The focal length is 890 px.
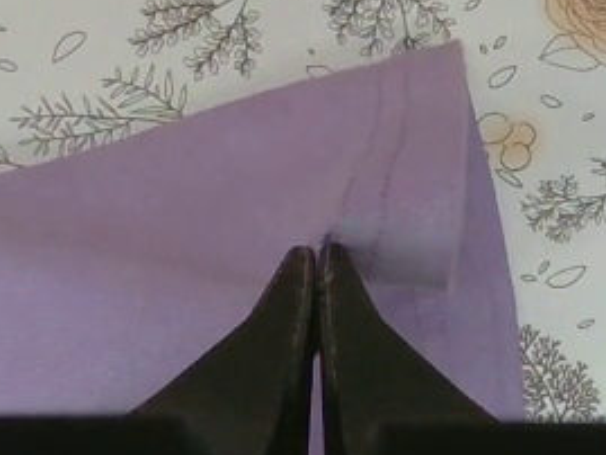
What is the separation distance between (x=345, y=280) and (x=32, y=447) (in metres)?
0.09

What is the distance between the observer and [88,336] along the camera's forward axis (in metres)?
0.24

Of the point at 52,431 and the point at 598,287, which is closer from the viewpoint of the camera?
the point at 52,431

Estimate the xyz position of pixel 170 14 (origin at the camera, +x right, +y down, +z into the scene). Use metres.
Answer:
(-0.036, -0.058, 0.239)

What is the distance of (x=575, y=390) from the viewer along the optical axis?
0.24m

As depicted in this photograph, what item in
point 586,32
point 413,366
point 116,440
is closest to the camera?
point 116,440

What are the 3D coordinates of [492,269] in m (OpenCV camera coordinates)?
(0.051, 0.011, 0.241)

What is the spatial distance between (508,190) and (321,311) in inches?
5.38

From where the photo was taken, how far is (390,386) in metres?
0.09

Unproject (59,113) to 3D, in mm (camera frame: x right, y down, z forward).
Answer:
(-67, -31, 242)

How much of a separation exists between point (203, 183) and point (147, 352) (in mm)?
48

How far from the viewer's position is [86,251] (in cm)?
24.1

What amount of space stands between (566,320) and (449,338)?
33mm

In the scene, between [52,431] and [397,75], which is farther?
[397,75]

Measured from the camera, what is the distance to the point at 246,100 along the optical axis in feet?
0.78

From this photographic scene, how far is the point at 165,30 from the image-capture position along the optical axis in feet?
0.79

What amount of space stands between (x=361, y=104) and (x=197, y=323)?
7.4 centimetres

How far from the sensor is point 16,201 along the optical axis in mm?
243

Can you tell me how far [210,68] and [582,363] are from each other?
13.0 cm

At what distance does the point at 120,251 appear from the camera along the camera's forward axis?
0.793ft

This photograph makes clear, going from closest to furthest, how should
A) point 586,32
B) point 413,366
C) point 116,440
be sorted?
point 116,440
point 413,366
point 586,32

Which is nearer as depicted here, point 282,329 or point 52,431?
point 52,431

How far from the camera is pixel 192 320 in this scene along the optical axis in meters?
0.24
